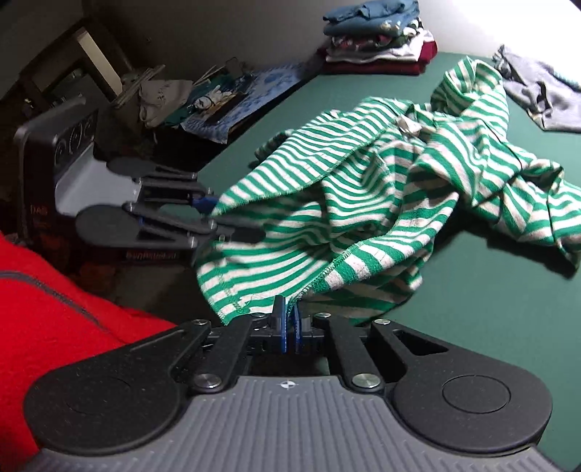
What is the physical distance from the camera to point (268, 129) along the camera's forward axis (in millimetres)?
557

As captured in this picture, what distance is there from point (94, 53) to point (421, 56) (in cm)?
386.6

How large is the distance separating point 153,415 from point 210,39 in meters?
1.466

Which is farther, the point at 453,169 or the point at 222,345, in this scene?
the point at 453,169

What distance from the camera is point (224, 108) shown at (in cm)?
80.7

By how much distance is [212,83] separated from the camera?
39.71 inches

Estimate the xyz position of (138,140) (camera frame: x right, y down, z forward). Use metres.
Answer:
(-0.812, -0.521, 1.245)

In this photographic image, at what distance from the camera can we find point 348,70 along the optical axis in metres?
0.583

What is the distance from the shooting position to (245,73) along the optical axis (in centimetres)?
89.8

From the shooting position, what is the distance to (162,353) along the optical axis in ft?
0.218

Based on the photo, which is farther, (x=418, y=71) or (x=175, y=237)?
(x=418, y=71)

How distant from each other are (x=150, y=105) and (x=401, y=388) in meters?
1.447

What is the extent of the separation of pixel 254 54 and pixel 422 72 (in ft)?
2.653

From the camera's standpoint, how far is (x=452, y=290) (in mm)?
215

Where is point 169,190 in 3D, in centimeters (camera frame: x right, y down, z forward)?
(-10.1, -4.0, 21.5)

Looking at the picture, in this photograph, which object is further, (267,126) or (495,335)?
(267,126)

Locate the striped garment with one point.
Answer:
[381,203]

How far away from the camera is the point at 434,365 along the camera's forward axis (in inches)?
2.29
